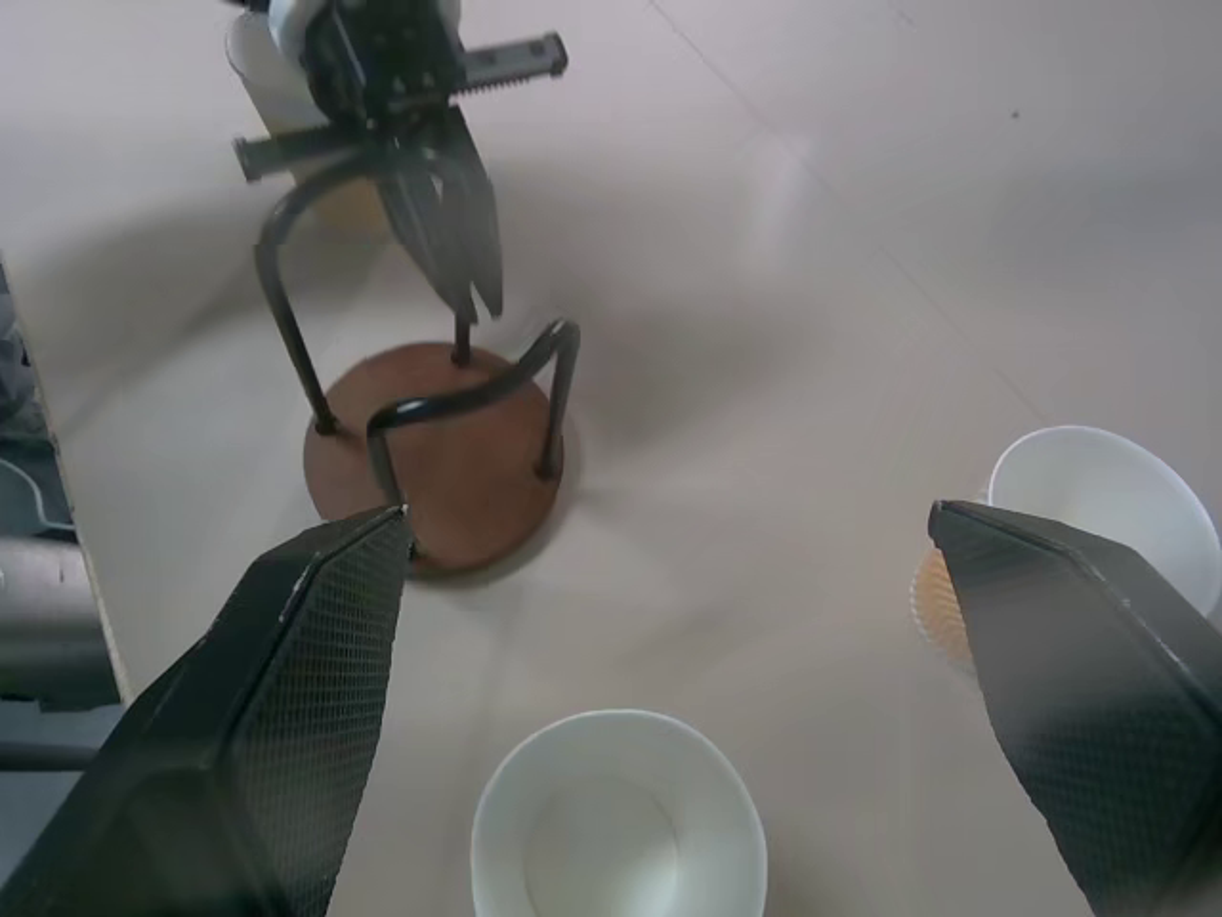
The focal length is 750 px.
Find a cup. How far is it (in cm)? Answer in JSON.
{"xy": [617, 812], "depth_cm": 25.6}
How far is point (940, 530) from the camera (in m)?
0.098
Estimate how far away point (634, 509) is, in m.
0.313
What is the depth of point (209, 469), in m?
0.310
